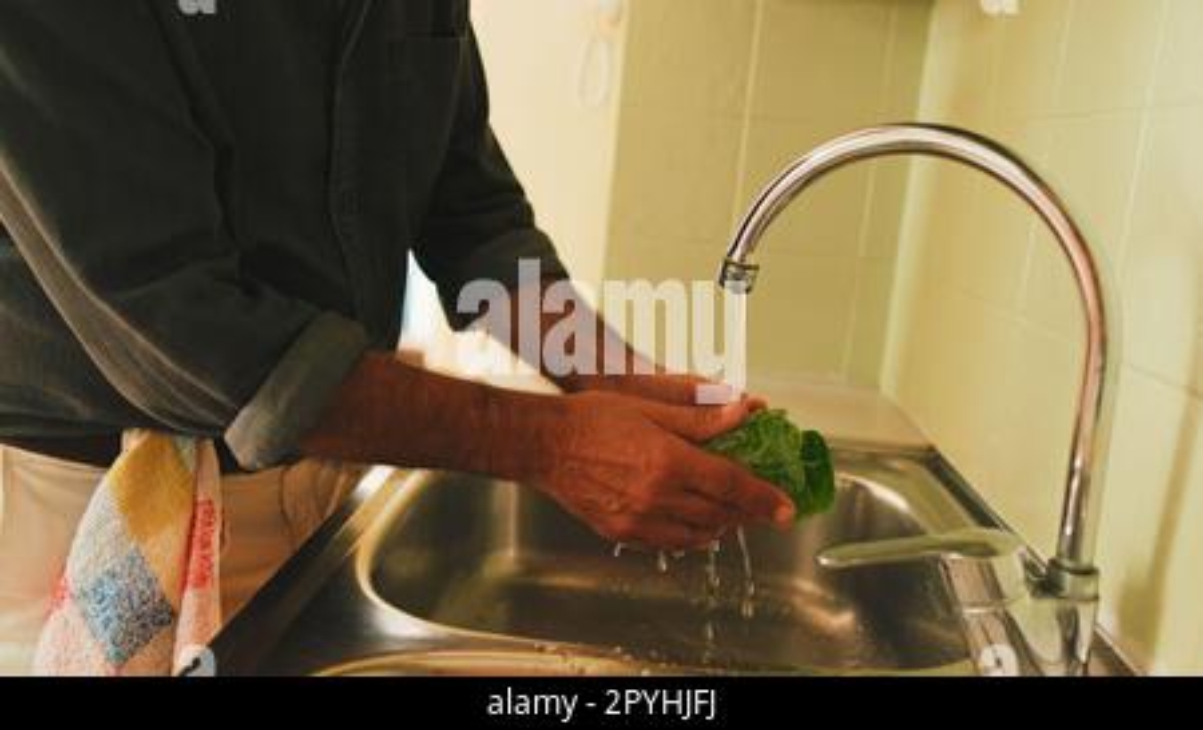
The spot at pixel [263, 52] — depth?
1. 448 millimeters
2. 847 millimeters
2
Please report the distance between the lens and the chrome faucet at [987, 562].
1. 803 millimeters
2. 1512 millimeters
1
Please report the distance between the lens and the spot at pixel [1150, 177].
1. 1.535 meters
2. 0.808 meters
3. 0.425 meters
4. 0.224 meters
2
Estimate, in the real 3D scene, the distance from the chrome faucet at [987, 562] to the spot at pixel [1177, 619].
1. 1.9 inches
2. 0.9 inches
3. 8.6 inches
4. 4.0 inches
4
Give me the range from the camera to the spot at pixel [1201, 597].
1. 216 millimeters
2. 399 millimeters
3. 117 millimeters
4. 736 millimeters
4
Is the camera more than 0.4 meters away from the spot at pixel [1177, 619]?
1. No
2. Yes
2
